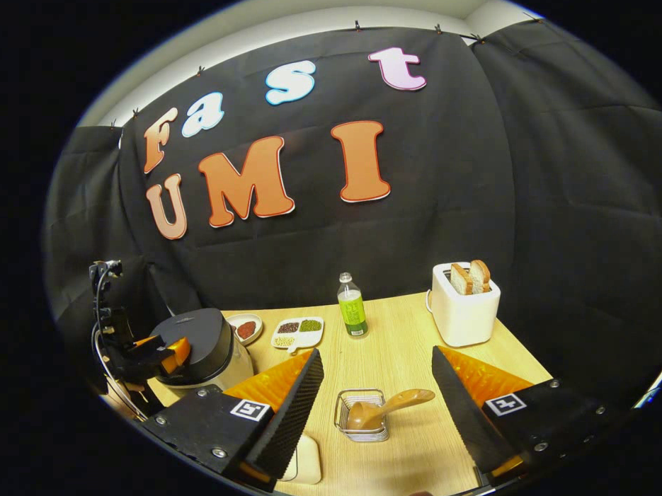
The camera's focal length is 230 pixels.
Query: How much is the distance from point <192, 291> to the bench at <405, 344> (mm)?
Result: 953
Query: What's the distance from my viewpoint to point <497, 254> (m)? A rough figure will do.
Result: 0.66
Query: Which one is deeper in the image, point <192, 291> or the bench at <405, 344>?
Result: point <192, 291>
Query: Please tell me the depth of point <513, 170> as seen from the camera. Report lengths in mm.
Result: 556
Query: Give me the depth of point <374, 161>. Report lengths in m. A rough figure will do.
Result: 0.64
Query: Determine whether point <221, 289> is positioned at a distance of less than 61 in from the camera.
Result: Yes.
